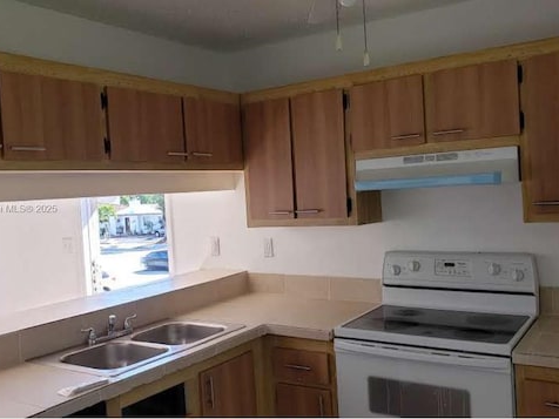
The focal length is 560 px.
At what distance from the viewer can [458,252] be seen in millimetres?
2873

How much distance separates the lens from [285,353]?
2765mm

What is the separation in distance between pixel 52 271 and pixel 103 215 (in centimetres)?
65

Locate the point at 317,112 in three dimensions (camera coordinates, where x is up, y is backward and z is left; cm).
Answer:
(51, -294, -20)

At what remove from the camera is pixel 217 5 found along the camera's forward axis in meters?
2.73

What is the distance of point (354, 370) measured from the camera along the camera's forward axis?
2565 mm

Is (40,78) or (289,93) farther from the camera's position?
(289,93)

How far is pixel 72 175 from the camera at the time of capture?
8.92 ft

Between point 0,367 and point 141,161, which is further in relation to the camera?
point 141,161

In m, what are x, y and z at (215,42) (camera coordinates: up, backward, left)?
(1.03, -3.45, 0.39)

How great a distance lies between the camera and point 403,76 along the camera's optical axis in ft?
8.80

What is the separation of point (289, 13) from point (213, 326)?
5.44 ft

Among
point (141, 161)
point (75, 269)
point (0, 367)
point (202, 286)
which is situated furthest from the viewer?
point (75, 269)

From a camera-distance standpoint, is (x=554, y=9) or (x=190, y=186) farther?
(x=190, y=186)

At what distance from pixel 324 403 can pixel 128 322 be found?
1.03 meters

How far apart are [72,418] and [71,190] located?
1.16 m

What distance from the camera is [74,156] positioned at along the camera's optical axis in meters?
2.41

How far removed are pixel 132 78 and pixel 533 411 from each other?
2262 millimetres

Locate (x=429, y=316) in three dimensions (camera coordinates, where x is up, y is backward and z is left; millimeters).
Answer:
(-529, -2757, -742)

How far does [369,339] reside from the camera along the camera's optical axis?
2502mm

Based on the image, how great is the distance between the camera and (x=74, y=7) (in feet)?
8.96

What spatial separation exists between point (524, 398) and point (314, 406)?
3.23 feet

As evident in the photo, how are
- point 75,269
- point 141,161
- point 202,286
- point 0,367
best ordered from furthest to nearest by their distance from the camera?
1. point 75,269
2. point 202,286
3. point 141,161
4. point 0,367
